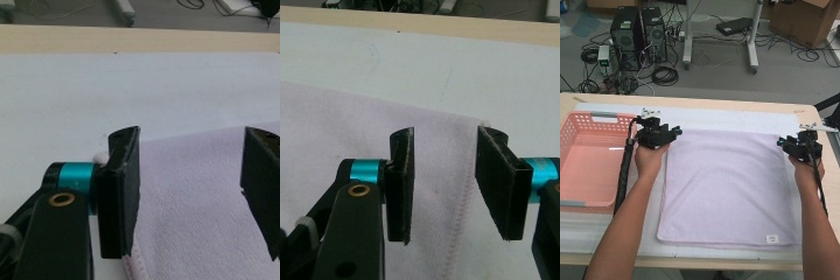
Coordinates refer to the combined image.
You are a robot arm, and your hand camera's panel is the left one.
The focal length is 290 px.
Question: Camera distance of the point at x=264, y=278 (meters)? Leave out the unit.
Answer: 0.153

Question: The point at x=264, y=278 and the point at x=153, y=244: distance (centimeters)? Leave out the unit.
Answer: 6.4

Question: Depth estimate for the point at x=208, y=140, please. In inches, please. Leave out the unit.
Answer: 8.3

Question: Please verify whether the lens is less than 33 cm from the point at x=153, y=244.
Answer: Yes

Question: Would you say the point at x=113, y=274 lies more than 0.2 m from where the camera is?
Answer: No

